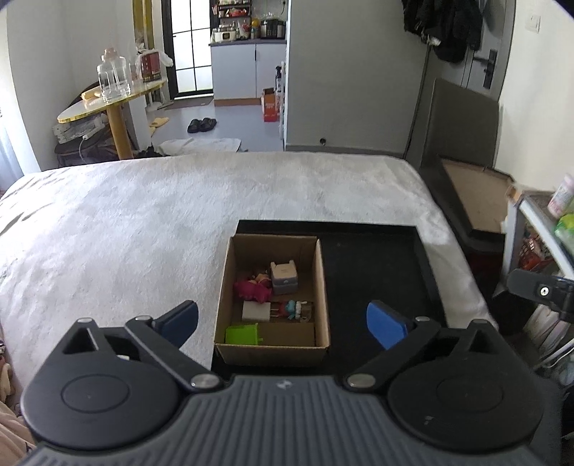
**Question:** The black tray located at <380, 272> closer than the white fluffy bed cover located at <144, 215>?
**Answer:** yes

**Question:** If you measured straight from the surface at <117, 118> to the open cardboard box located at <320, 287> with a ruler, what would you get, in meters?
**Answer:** 1.103 meters

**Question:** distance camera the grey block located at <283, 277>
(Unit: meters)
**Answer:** 0.418 meters

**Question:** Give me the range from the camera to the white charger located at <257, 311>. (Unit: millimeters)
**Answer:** 405 millimeters

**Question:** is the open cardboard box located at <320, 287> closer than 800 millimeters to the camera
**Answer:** yes

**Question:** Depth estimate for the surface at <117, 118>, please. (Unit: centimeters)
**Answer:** 90.1 centimeters

